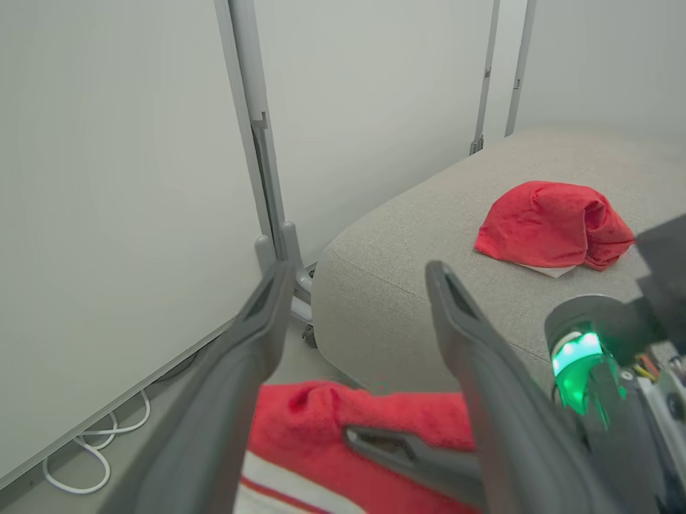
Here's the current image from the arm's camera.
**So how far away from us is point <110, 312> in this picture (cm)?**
It's 62.5 cm away.

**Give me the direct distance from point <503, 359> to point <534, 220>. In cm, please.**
Best guess: 43.7 cm.

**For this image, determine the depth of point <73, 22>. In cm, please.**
The depth is 45.6 cm.

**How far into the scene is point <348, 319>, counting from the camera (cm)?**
55.8 cm.

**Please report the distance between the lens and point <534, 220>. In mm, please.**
Roughly 438 mm from the viewpoint.

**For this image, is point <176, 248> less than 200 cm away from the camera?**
Yes.

